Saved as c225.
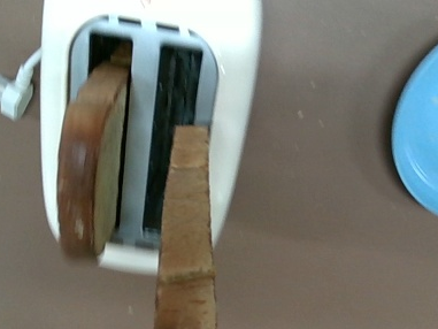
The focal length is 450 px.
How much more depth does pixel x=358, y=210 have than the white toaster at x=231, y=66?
8.0 inches.
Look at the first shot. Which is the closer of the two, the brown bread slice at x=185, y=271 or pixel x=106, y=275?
The brown bread slice at x=185, y=271.
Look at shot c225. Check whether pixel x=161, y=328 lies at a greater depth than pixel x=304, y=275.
No.
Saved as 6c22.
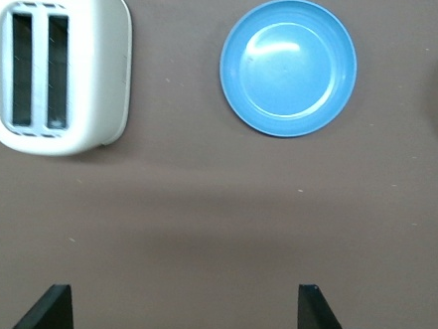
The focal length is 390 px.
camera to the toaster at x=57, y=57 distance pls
17.4 inches.
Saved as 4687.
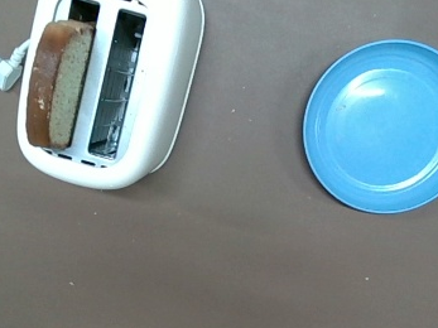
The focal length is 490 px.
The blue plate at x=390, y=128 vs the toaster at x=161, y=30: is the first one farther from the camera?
Yes.
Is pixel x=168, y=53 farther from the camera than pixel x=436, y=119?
No.
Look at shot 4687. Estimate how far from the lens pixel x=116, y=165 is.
17.3 inches.
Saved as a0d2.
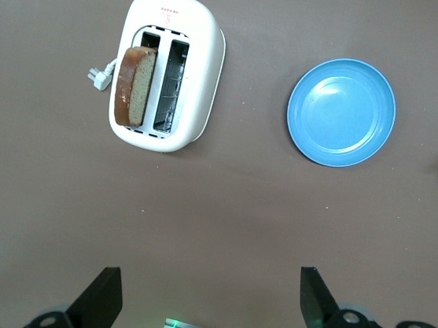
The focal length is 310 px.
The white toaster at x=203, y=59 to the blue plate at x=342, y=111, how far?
11.6 inches.
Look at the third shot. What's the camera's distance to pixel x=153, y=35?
16.8 inches.
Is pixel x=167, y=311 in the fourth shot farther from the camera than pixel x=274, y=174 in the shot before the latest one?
Yes.
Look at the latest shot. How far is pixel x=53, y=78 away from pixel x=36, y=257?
15.6 inches.
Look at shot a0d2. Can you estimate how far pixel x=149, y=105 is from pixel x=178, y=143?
2.7 inches.
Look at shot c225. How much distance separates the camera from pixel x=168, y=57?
10.7 inches.
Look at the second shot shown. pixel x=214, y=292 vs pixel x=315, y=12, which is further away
Pixel x=214, y=292.
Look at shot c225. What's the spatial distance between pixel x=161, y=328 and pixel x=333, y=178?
14.3 inches.
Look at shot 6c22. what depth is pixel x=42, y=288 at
25.6 inches.
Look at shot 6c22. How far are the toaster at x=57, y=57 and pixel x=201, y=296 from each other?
17.1 inches.
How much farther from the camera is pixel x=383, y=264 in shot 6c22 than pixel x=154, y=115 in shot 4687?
7.9 inches.
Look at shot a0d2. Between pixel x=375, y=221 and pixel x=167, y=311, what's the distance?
19.5 inches.
